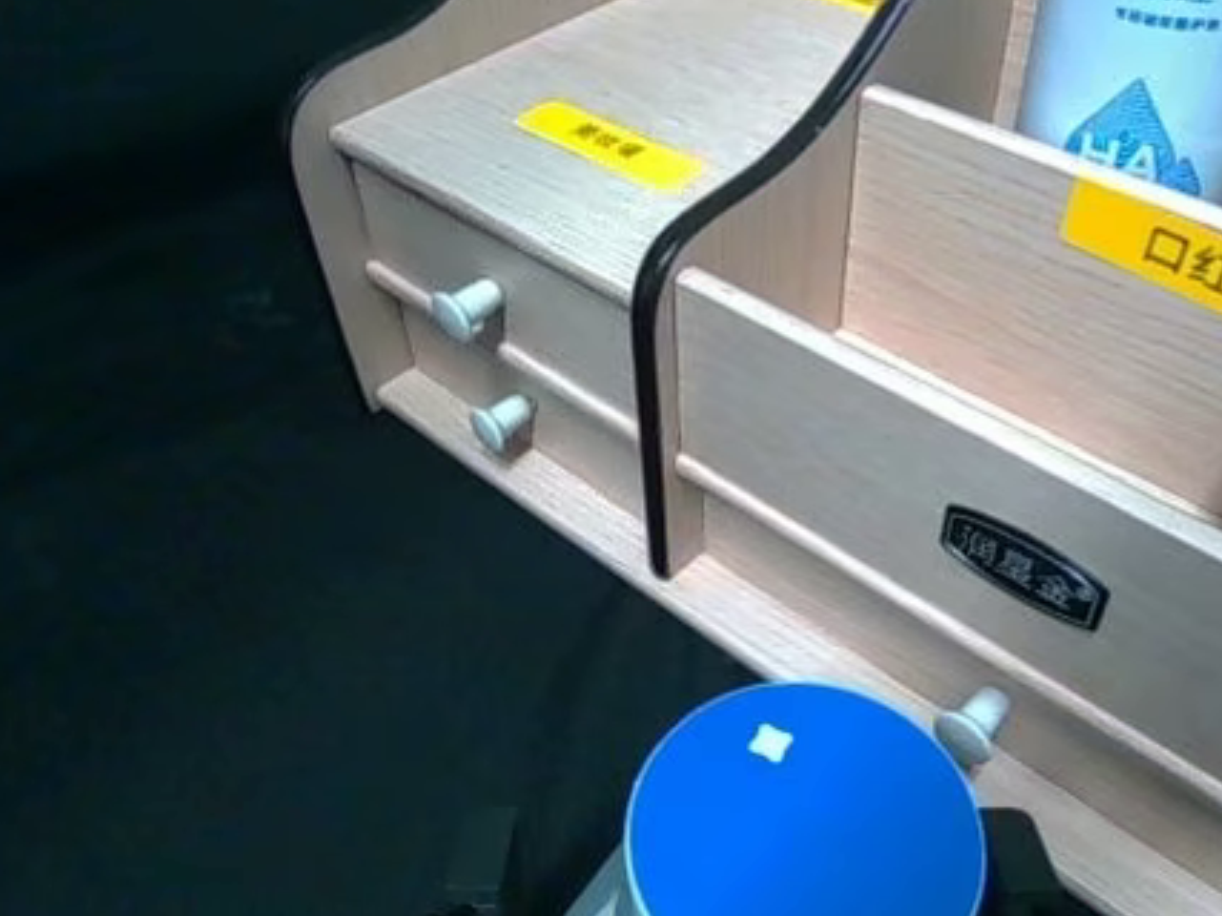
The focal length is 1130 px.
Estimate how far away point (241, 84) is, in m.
0.462
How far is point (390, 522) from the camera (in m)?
0.287
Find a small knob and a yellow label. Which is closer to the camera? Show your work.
Small knob: at (462, 313), depth ≈ 25.1 cm
Yellow label: at (1180, 256), depth ≈ 19.7 cm
Comparison: 19.7 < 25.1
Answer: yellow label
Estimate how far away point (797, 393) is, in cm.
20.1
